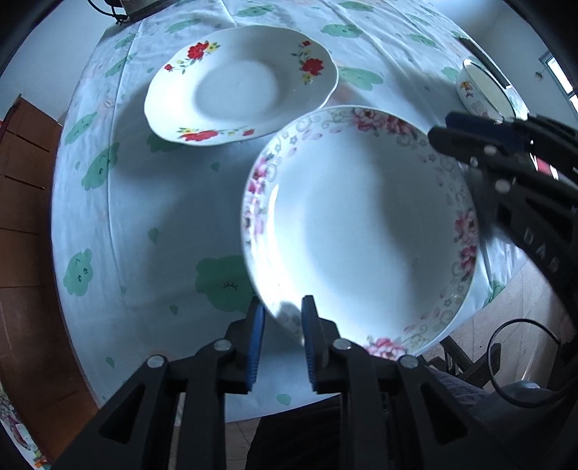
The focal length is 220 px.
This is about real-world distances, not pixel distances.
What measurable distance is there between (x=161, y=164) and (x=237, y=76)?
121 millimetres

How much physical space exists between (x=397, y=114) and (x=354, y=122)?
0.269 ft

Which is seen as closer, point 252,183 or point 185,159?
point 252,183

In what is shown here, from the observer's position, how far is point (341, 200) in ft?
0.49

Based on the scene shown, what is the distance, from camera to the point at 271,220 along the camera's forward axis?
13.7 cm

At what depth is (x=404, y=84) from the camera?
6.84 inches

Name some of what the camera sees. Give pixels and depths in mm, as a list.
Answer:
- pink-flowered plate [361, 231]: 149 mm
- red-flowered plate [240, 85]: 174 mm
- tabletop [137, 217]: 166 mm

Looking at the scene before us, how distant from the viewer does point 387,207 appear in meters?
0.15

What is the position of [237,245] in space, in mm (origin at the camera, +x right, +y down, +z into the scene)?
(-34, -1, 162)

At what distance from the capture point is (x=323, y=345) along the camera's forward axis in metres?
0.08

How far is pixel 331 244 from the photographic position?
148mm

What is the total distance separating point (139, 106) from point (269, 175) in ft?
0.67

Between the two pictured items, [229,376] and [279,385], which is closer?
[229,376]

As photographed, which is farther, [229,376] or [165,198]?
[165,198]

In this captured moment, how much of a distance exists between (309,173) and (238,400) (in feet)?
0.62

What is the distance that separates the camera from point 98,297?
0.526ft

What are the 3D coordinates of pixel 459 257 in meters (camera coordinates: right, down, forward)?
(0.137, 0.008, 0.131)

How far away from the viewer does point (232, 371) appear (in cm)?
6.9
